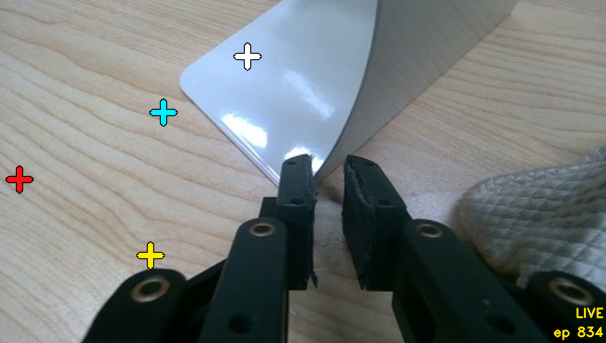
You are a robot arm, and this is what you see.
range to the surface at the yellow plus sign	11.1 centimetres
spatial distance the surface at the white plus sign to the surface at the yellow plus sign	9.5 centimetres
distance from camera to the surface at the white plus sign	14.4 centimetres
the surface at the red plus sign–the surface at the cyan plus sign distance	6.5 centimetres
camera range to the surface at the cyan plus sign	13.9 centimetres
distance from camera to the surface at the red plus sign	13.0 centimetres
